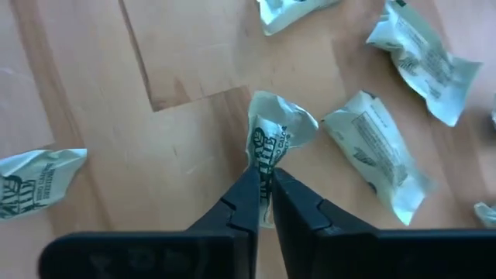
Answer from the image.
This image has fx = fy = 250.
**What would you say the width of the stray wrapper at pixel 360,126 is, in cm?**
around 2.4 centimetres

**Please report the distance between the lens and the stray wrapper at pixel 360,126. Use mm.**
around 113 millimetres

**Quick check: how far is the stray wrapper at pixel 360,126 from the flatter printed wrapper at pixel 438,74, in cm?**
around 4.6 centimetres

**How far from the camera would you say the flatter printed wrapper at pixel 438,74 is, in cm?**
around 11.7 centimetres

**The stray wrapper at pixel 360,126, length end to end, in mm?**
around 58 millimetres

